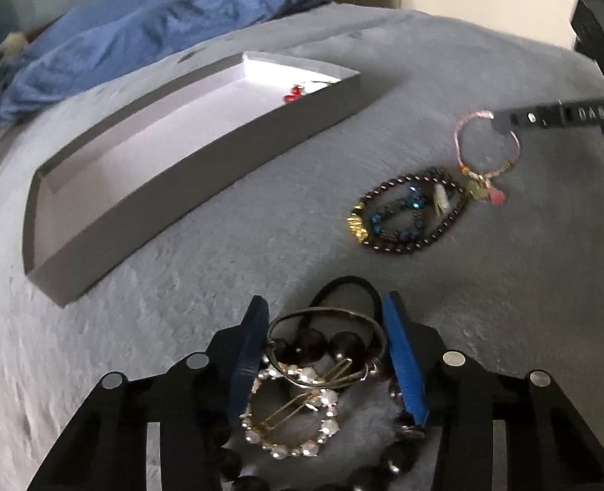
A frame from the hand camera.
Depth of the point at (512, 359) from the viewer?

around 0.100 m

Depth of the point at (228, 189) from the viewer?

around 0.199 m

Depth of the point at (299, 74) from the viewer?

around 0.281 m

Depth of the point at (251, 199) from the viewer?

around 0.189 m

